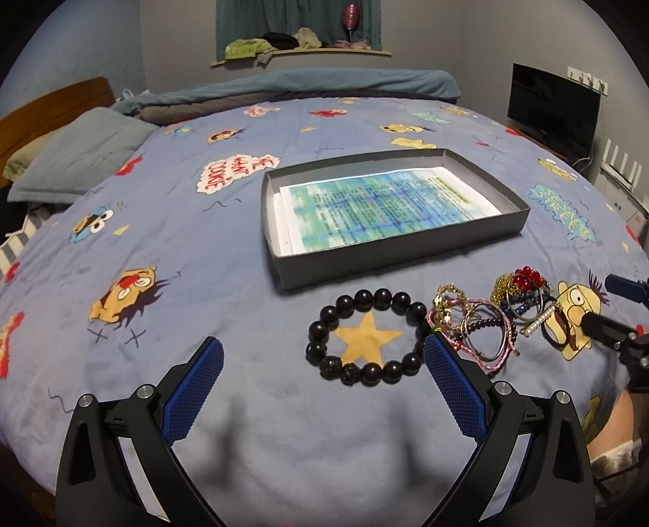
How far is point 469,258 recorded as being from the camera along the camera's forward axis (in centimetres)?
21.8

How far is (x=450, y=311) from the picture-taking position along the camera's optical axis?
0.175m

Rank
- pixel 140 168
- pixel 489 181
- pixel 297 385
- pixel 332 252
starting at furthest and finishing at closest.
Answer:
pixel 140 168 > pixel 489 181 > pixel 332 252 > pixel 297 385

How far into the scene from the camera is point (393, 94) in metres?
0.977

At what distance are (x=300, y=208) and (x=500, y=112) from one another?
2080mm

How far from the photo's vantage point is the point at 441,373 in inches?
3.49

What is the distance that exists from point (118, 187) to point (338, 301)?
1.880 feet

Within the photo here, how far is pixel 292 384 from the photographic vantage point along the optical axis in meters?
0.155

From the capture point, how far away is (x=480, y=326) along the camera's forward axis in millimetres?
171

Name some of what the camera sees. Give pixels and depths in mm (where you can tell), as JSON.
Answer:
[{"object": "dark television", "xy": [552, 110]}, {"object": "black bead bracelet", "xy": [367, 337]}, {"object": "printed blue-green sheet", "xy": [381, 207], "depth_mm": 290}, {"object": "bedspread", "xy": [227, 251], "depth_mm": 253}]

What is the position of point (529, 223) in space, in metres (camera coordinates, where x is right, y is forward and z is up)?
(0.283, 0.255, 0.062)

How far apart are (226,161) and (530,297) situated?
52.8cm

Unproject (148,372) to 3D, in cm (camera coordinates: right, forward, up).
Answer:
(-13.9, 14.9, -8.3)

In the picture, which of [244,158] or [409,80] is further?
[409,80]

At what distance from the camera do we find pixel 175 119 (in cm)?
86.7

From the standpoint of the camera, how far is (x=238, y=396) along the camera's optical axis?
0.147 metres

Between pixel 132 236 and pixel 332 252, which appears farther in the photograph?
pixel 132 236

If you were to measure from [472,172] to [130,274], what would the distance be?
485mm
